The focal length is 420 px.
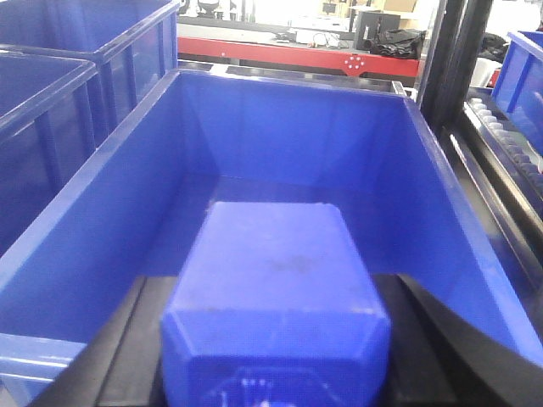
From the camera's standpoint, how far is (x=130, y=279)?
485 mm

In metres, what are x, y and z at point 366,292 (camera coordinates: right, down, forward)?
(0.017, 0.018, 0.075)

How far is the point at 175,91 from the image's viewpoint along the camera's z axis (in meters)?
0.591

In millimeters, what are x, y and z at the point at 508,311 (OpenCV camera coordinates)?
(164, 85, 293)

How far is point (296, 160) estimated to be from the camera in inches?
26.41

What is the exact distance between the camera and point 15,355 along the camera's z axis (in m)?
0.238

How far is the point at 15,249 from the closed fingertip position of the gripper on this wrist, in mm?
256

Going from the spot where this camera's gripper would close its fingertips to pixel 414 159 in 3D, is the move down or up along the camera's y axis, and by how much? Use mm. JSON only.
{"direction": "up", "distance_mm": 67}

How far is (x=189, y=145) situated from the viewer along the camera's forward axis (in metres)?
0.667

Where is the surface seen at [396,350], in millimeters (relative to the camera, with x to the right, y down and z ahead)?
(30, 38, 100)

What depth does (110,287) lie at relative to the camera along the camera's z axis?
17.06 inches

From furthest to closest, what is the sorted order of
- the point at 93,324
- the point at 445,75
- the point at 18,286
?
the point at 445,75, the point at 93,324, the point at 18,286

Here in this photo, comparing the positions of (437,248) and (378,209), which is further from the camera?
(378,209)

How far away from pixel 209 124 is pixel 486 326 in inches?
18.44

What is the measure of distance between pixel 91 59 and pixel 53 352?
51.0 centimetres

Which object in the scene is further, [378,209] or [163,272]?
[378,209]

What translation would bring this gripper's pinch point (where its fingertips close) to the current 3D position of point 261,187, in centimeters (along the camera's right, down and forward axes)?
(-1.6, -3.3, 55.7)

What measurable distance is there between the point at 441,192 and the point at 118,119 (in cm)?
56.5

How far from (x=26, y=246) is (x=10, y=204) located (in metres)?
0.209

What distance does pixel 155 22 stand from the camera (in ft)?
2.821

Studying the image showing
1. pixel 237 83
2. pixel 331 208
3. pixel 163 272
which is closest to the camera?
pixel 331 208

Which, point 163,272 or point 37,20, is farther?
point 37,20

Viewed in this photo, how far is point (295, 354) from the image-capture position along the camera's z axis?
0.209ft

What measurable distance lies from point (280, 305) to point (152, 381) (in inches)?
1.51

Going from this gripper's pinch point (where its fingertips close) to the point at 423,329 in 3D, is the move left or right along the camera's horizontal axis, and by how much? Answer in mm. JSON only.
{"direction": "right", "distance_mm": 35}

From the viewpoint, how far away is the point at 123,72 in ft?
2.470

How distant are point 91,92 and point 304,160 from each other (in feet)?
1.123
